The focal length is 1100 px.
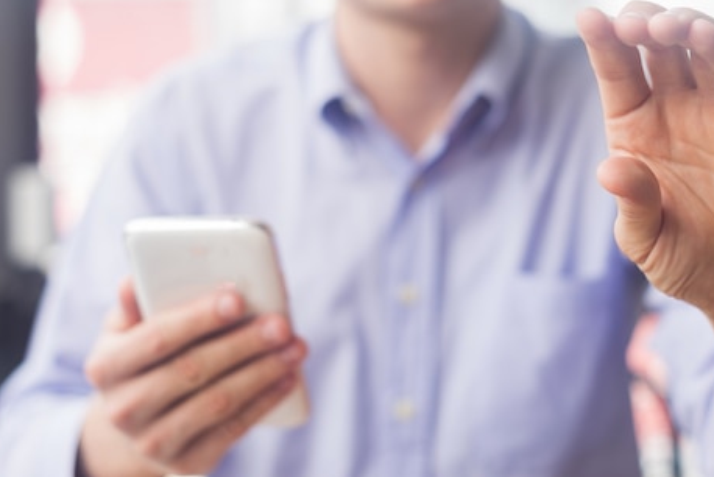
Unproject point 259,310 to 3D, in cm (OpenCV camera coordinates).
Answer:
(-9, 7, 101)

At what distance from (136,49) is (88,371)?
1967mm

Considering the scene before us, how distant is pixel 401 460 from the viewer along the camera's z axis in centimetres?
135

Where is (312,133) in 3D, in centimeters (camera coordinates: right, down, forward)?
(-6, -14, 146)

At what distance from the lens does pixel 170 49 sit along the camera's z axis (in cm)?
289

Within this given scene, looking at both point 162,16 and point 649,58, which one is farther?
point 162,16

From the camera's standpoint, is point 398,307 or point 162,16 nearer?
point 398,307

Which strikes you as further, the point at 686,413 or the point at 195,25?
the point at 195,25

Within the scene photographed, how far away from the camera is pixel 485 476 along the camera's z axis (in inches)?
53.0

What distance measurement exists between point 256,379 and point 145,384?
0.11 m

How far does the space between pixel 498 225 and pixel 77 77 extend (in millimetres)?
1756

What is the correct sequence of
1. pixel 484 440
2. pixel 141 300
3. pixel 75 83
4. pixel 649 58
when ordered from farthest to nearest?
1. pixel 75 83
2. pixel 484 440
3. pixel 141 300
4. pixel 649 58

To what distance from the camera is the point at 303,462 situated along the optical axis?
138 cm

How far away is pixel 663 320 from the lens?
1.29m

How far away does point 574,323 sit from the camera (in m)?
1.36

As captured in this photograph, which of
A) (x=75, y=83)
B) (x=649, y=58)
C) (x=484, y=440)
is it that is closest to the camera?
(x=649, y=58)

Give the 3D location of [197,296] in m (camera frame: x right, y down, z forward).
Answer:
(-0.15, 0.05, 1.02)

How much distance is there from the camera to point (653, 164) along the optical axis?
0.86m

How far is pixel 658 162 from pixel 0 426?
0.89 m

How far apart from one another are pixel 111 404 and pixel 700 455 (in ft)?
2.01

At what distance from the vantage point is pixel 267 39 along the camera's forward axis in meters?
1.60

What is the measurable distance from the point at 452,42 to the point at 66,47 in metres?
1.69

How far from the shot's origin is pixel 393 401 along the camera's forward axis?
1359mm
